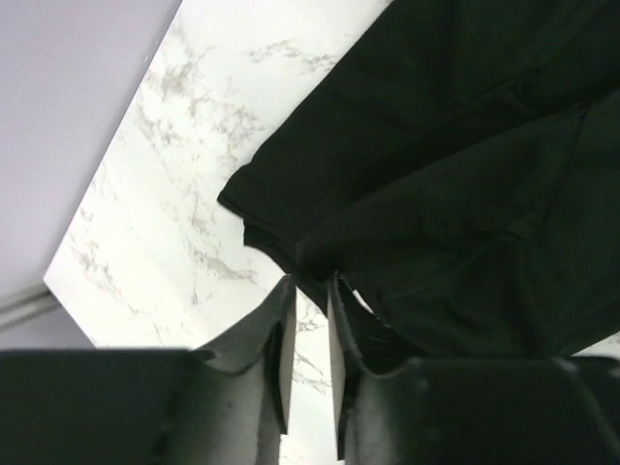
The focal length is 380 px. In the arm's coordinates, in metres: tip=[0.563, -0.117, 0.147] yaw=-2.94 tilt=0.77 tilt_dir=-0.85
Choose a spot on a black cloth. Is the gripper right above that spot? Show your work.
Black cloth: at (444, 173)
Where the gripper would land: (392, 223)
Offset right in the picture ≈ 0.034 m
Offset up in the picture ≈ 0.036 m
Picture right, in the arm's axes = (cos(yaw), sin(yaw)) = (cos(-2.94), sin(-2.94)) = (-0.980, -0.200)
Picture up, in the arm's axes = (-sin(yaw), cos(yaw)) = (0.200, -0.980)
Move = offset right × picture right + offset up × picture up = 0.034 × (-0.980, -0.200) + 0.036 × (0.200, -0.980) = (-0.026, -0.042) m
New position = tip + move = (0.563, -0.117) + (-0.026, -0.042) = (0.537, -0.159) m
Length of the move = √((-0.026)² + (-0.042)²) = 0.049 m
Lined up (within 0.02 m)? 0.049 ≥ 0.02, so no
